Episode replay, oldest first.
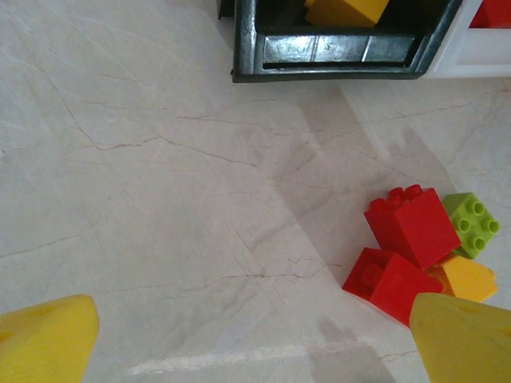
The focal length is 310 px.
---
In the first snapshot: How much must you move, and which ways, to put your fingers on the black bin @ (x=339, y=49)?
Right by 0.049 meters, up by 0.068 meters, forward by 0.121 meters.
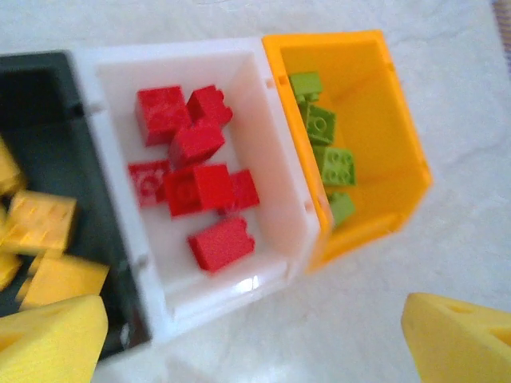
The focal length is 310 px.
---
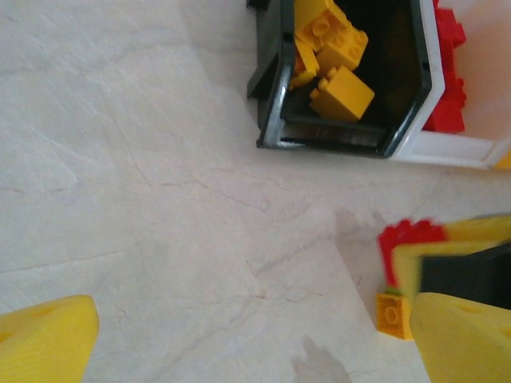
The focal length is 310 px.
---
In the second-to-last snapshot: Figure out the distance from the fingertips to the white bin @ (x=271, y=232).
0.163 meters.
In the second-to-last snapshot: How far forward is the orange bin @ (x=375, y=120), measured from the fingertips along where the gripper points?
0.219 meters.
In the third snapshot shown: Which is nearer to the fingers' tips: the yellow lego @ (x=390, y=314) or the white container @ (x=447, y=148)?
The yellow lego.
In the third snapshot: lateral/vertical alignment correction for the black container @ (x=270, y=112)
Right by 0.014 meters, up by 0.027 meters.
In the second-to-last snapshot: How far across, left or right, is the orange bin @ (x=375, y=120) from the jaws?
Right by 0.114 meters.
